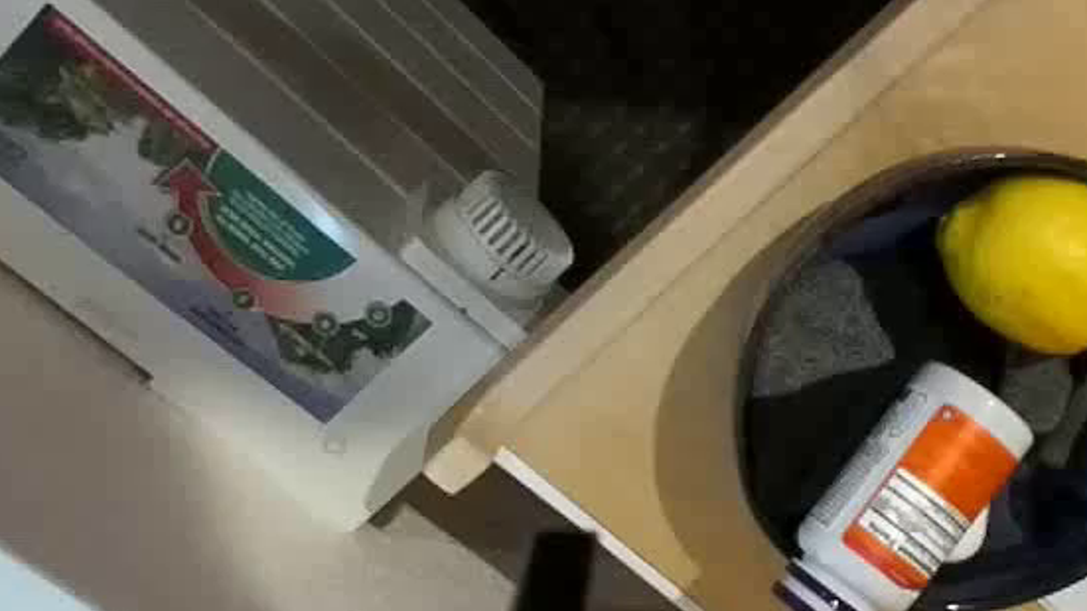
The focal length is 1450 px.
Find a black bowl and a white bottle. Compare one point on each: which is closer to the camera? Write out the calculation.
Black bowl: pixel (1084, 507), depth ~ 59.2 cm
White bottle: pixel (882, 533), depth ~ 52.8 cm
Comparison: 52.8 < 59.2
Answer: white bottle
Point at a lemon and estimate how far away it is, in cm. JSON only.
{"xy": [1040, 237], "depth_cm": 50.0}
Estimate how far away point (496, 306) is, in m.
0.680
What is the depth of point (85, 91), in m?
0.604
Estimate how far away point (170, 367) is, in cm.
67.2
